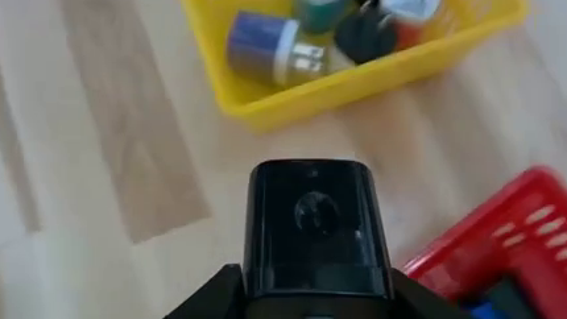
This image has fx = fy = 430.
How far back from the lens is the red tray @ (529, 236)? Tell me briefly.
Looking through the camera, the red tray @ (529, 236) is about 20.3 cm away.

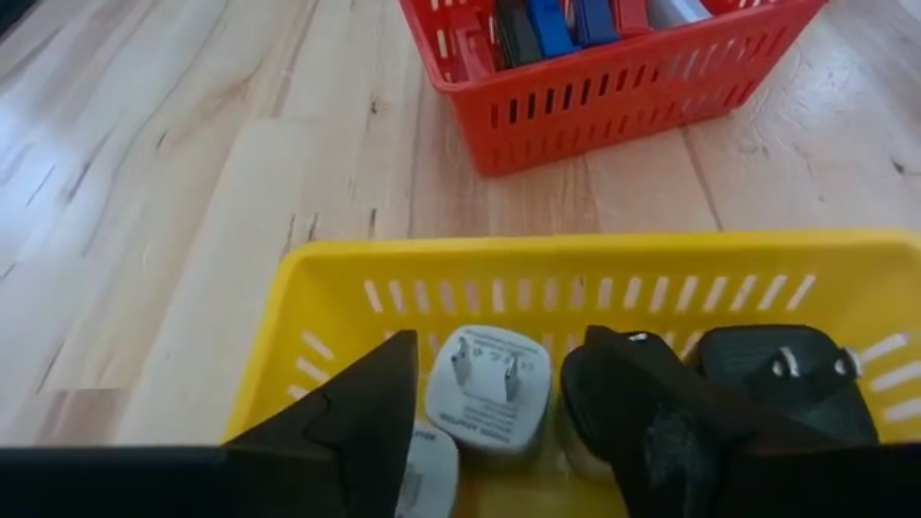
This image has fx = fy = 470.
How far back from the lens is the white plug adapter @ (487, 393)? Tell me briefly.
Looking through the camera, the white plug adapter @ (487, 393) is about 11.2 cm away.

